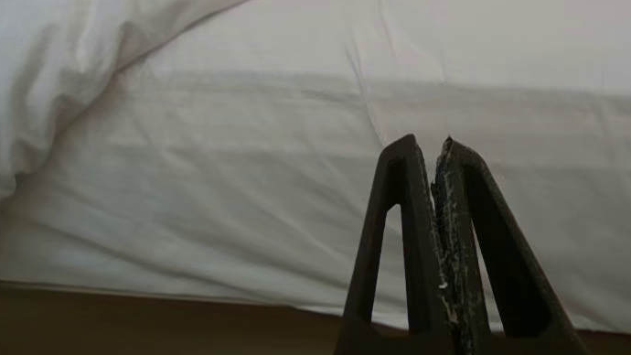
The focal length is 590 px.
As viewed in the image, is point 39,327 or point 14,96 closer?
point 14,96

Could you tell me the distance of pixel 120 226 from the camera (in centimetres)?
55.4

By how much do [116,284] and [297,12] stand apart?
31.8 cm

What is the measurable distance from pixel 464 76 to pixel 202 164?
0.736ft

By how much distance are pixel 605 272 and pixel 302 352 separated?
0.418 meters

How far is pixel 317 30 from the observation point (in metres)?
0.477

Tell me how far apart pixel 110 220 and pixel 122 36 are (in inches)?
6.75

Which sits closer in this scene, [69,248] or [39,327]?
[69,248]

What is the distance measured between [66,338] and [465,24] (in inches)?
26.56

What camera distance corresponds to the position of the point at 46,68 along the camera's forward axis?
18.61 inches

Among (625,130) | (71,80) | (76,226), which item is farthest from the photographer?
(76,226)

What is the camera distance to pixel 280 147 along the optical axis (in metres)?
0.475

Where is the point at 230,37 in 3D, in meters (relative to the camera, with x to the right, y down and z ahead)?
(-0.066, -0.113, 0.485)

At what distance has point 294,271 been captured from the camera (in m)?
0.529

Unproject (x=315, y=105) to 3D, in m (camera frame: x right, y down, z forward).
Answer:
(0.001, -0.055, 0.457)

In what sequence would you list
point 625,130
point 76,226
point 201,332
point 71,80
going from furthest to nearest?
point 201,332, point 76,226, point 71,80, point 625,130

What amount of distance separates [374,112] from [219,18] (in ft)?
0.514

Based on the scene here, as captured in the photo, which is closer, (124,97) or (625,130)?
(625,130)

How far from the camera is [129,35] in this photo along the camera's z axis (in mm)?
472

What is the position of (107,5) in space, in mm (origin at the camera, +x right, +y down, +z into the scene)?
(-156, -131, 470)

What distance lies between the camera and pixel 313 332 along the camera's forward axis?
28.52 inches

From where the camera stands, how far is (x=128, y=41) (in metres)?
0.475

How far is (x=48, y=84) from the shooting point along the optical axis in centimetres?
47.4
